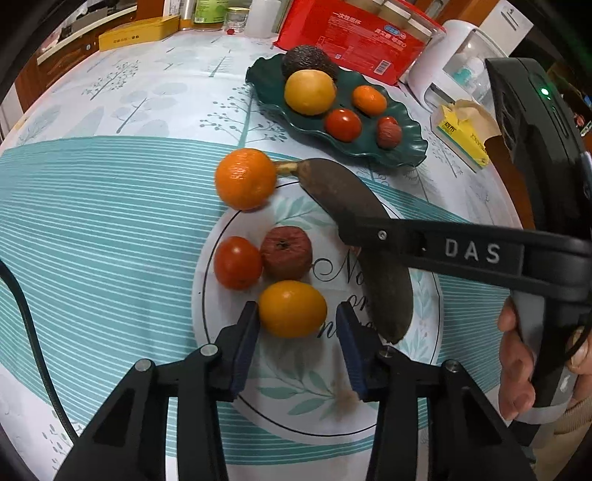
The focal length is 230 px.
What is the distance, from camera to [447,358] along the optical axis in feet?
0.505

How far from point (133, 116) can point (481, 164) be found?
1.829ft

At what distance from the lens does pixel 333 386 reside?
122mm

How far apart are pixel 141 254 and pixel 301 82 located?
19.9cm

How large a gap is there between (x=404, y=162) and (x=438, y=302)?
0.458 ft

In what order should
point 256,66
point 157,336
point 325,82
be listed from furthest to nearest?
1. point 256,66
2. point 325,82
3. point 157,336

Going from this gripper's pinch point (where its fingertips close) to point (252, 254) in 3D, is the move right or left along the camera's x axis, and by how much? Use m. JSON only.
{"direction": "left", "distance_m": 0.021}

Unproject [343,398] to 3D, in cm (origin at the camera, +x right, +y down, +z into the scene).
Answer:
(3.1, 9.4, 12.0)

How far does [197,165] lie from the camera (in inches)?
6.05

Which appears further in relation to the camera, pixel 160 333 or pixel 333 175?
pixel 333 175

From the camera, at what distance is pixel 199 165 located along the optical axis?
15.4 centimetres

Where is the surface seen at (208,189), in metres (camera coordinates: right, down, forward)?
(-0.061, -0.043, 0.148)

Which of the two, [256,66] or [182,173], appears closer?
[182,173]

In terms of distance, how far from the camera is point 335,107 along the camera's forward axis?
231mm

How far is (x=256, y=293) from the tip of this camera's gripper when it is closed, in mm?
24

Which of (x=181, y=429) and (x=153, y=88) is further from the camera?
(x=153, y=88)

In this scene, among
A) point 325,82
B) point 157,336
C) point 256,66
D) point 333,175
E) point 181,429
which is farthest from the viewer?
point 256,66

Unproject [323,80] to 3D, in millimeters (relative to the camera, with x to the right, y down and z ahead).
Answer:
(28, -165, 174)

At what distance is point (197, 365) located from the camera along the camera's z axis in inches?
2.58

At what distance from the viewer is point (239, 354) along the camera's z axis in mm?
76

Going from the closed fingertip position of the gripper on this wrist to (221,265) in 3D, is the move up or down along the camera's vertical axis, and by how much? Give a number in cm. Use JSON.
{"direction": "up", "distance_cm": 2.7}

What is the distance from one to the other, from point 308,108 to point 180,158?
128 millimetres

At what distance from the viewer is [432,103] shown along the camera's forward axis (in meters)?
0.380

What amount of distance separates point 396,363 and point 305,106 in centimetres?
21.7

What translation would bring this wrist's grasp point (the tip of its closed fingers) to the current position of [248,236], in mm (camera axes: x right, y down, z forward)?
(-29, -44, 14)

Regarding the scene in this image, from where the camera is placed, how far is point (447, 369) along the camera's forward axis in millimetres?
59
